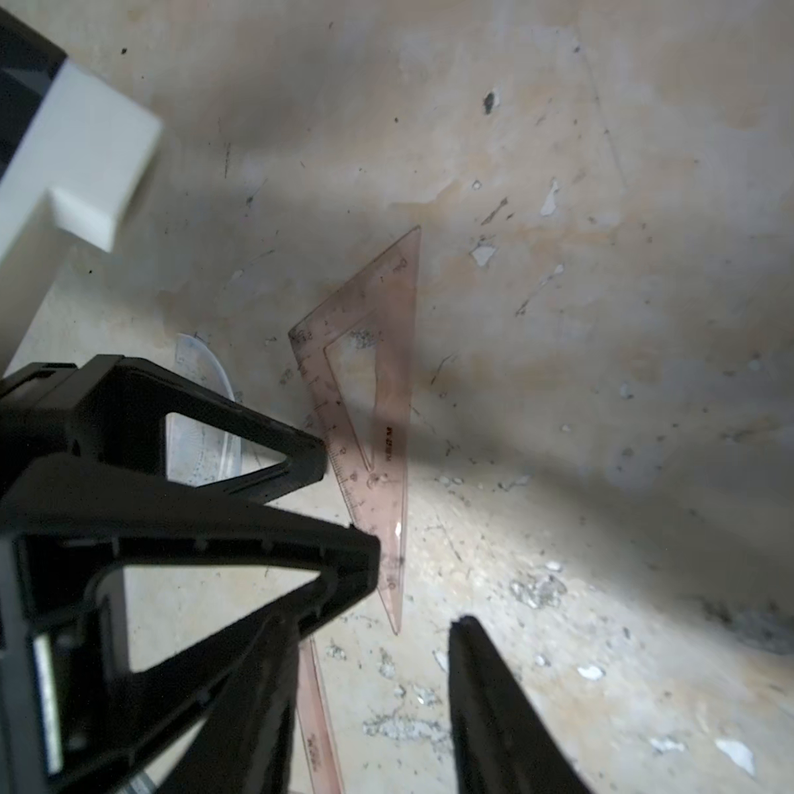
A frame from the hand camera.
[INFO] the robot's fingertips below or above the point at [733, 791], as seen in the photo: above
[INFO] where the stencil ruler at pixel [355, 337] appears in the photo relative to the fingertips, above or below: above
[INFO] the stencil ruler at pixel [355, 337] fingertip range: 105 mm
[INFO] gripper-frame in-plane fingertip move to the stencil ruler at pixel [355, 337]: left 4 mm; up 26 mm
